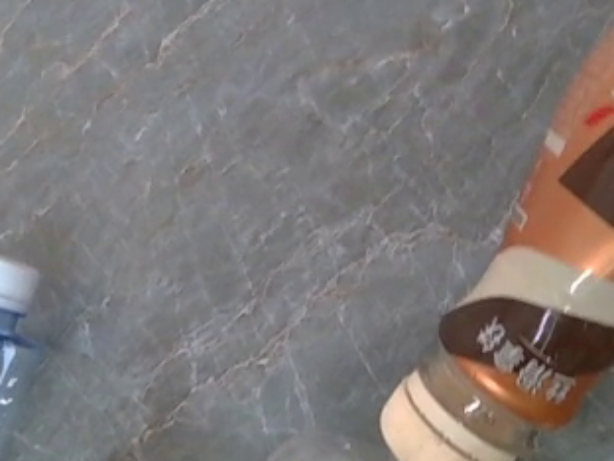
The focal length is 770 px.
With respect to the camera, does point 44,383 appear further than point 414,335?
Yes

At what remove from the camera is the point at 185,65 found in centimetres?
32.0

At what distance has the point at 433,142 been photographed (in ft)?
0.792

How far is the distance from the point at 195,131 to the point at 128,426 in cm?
11.6

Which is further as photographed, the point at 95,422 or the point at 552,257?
the point at 95,422

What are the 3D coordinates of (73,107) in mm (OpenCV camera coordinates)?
(-109, -58, 357)

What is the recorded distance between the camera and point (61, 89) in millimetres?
368

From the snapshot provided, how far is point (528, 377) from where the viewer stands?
0.167m

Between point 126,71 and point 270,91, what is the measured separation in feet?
0.290

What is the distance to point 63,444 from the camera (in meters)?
0.290

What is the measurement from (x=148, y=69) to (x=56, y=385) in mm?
139

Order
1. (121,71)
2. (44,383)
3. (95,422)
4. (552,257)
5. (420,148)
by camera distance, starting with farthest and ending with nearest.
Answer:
(121,71) → (44,383) → (95,422) → (420,148) → (552,257)

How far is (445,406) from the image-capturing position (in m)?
0.177

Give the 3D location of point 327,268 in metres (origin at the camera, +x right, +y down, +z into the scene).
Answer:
(0.006, 0.012, 0.248)

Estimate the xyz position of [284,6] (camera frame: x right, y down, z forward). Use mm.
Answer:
(-9, -87, 299)

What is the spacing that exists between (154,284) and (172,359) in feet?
0.106

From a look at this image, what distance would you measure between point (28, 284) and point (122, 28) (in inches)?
5.14

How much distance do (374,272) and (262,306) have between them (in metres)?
0.043

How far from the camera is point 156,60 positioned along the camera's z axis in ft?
1.093

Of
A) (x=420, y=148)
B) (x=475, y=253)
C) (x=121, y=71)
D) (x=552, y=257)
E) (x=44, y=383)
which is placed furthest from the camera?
(x=121, y=71)

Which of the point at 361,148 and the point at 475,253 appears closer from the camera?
the point at 475,253

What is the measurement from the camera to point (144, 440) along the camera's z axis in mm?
269

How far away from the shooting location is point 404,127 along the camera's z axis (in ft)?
0.816
